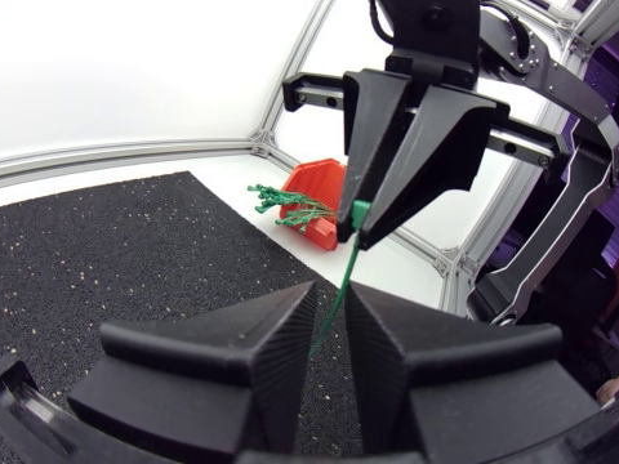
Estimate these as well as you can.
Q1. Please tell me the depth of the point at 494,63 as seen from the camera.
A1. roughly 0.164 metres

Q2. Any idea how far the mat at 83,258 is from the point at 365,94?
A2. roughly 0.372 metres

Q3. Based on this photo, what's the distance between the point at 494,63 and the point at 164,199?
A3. roughly 0.515 metres

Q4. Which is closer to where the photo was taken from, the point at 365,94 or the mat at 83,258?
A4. the point at 365,94

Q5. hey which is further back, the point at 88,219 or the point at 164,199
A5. the point at 164,199

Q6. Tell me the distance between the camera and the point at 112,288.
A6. roughly 0.285 metres

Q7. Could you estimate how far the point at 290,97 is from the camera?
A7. roughly 0.159 metres

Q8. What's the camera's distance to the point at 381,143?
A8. roughly 0.098 metres

